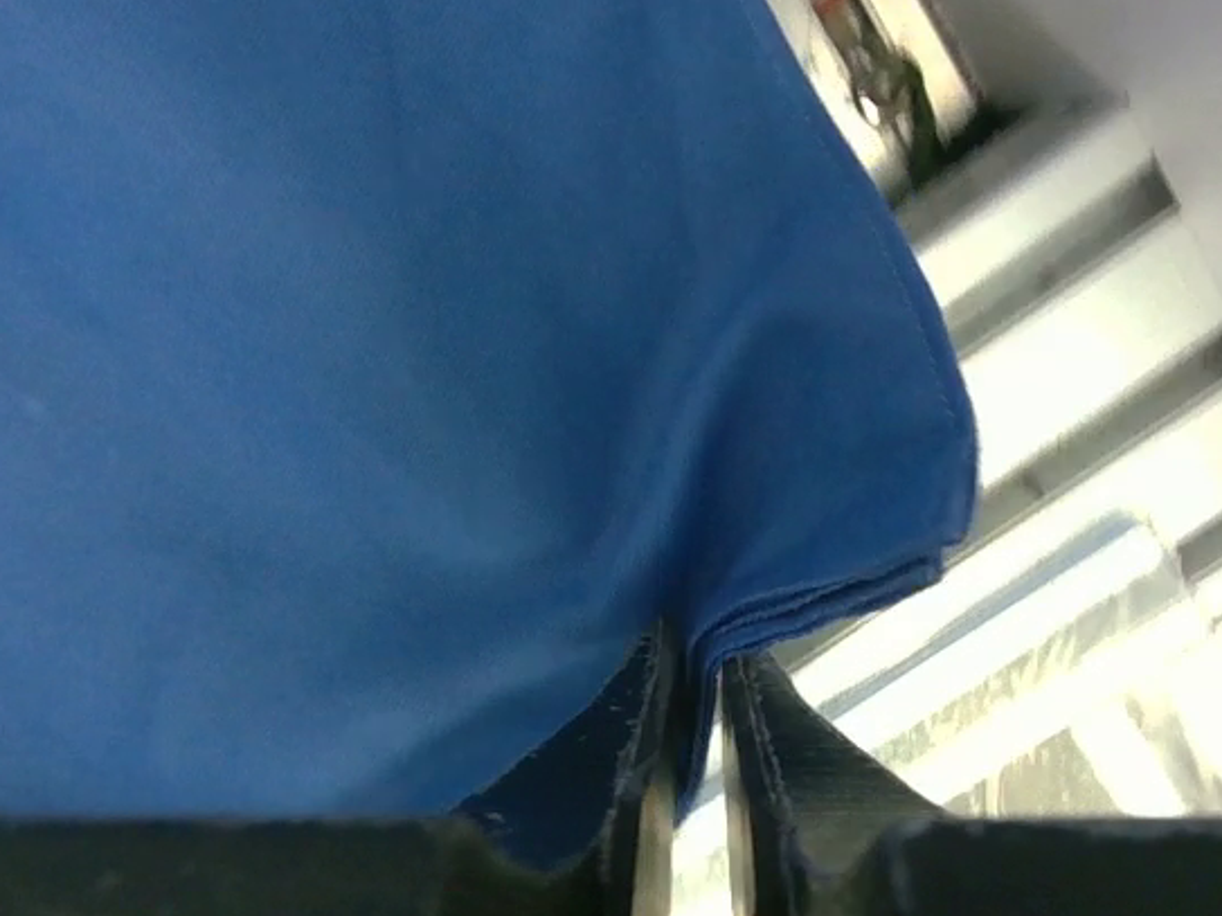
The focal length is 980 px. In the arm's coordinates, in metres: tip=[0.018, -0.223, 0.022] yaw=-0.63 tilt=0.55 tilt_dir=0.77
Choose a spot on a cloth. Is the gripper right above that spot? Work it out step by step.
Cloth: pixel (352, 338)
Spot straight below the gripper: (691, 613)
Offset right in the image: about -0.053 m
Offset up in the image: about 0.044 m
Image right, in the arm's axes = (cos(yaw), sin(yaw)) = (cos(-0.63), sin(-0.63)) = (0.808, -0.589)
Image up, in the arm's axes = (-sin(yaw), cos(yaw)) = (0.589, 0.808)
Move = offset right * image right + offset up * image up = -0.053 * (0.808, -0.589) + 0.044 * (0.589, 0.808) = (-0.017, 0.067) m
Goal = tip + move = (0.018, -0.223) + (-0.017, 0.067) = (0.001, -0.156) m
Distance to move = sqrt((-0.017)^2 + 0.067^2) = 0.069 m
Lined up (within 0.02 m)? 0.069 >= 0.02, so no
